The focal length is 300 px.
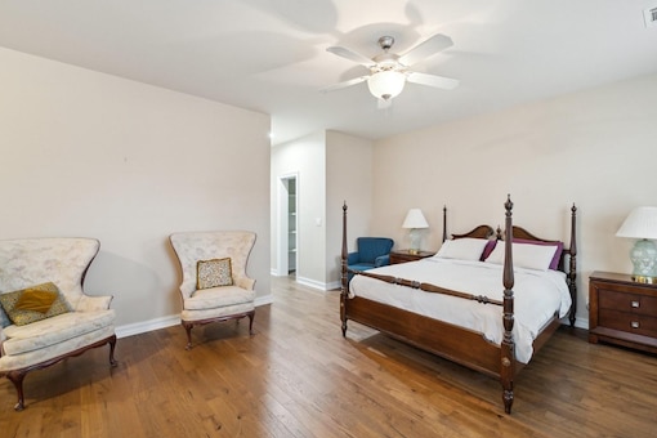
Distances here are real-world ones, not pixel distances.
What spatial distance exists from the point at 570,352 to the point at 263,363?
114 inches

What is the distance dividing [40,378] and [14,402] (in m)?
0.39

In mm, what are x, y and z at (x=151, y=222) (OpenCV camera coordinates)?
(-2005, 41, 3639)

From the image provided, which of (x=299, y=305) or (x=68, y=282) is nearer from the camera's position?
(x=68, y=282)

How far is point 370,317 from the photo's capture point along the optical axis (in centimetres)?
302

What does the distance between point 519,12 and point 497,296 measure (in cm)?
207

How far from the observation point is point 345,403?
2.12 meters

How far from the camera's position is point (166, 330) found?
3609mm

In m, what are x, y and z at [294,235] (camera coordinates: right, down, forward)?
(-0.71, 0.36, 6.76)

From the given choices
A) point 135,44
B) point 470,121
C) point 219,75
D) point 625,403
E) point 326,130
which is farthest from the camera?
point 326,130

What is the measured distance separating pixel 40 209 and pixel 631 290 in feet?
18.4

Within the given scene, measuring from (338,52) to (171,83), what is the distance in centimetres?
231

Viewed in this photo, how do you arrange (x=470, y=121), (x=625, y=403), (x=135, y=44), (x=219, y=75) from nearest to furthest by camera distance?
1. (x=625, y=403)
2. (x=135, y=44)
3. (x=219, y=75)
4. (x=470, y=121)

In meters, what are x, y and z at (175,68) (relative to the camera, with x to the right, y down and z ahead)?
(-1.50, -1.50, 3.17)

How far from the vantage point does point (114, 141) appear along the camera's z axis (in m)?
3.42

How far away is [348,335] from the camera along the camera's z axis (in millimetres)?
3277

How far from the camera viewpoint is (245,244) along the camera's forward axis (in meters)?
3.93

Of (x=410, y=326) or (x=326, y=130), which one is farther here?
(x=326, y=130)

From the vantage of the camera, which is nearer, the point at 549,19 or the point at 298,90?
the point at 549,19

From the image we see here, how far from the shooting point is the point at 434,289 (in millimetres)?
2445

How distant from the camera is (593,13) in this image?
204 centimetres

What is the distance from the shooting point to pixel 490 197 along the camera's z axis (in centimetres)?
410

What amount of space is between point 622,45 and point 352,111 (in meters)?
2.81
